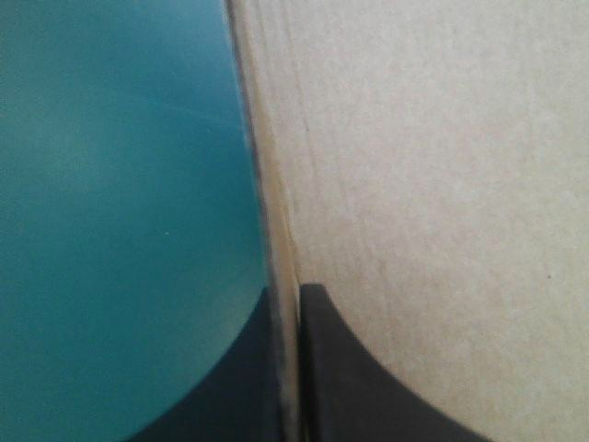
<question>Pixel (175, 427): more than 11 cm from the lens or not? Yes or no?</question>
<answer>no</answer>
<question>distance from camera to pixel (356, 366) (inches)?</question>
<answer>around 3.1 in</answer>
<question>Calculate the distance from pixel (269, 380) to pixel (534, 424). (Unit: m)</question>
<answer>around 0.168 m</answer>
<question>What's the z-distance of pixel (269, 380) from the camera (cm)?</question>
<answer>around 7.5 cm</answer>
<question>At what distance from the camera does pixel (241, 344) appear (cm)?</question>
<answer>around 8.7 cm</answer>
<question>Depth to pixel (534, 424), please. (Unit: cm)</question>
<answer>around 19.0 cm</answer>
